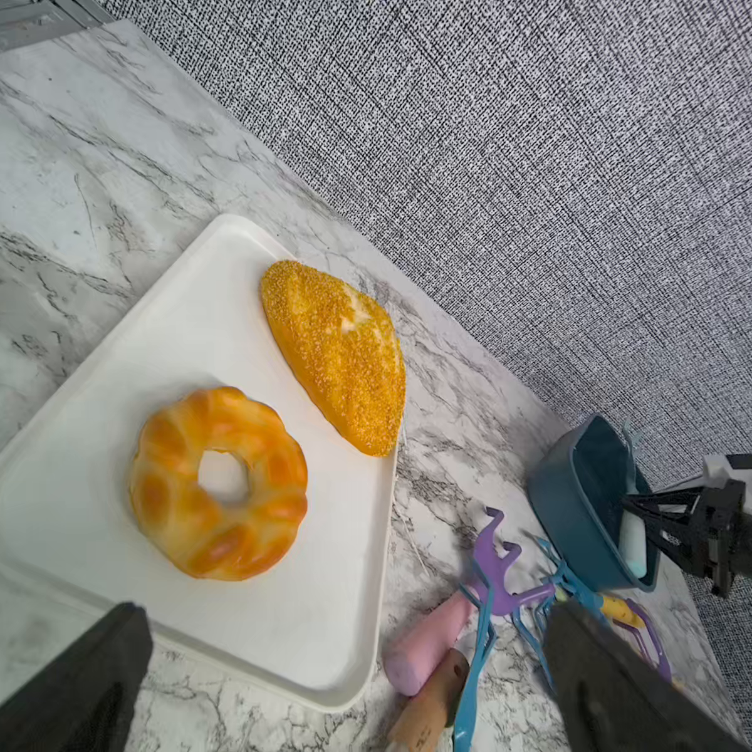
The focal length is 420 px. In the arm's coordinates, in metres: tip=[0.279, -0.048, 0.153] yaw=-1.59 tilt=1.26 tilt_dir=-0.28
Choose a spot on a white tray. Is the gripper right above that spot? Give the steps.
White tray: pixel (287, 628)
Going straight down, the gripper lands at: (128, 684)
Offset right in the image ~ 0.076 m
Offset up in the image ~ 0.030 m
Image right, in the arm's axes = (cos(yaw), sin(yaw)) = (cos(-1.59), sin(-1.59)) = (-0.019, -1.000)
Image up, in the arm's axes = (-sin(yaw), cos(yaw)) = (1.000, -0.019)
Move = offset right * image right + offset up * image up = 0.076 * (-0.019, -1.000) + 0.030 * (1.000, -0.019) = (0.029, -0.077) m
Target = tip + move = (0.279, -0.048) + (0.029, -0.077) = (0.308, -0.125) m
Length of the move = sqrt(0.029**2 + (-0.077)**2) = 0.082 m
Lined up (within 0.02 m)? 0.082 >= 0.02, so no
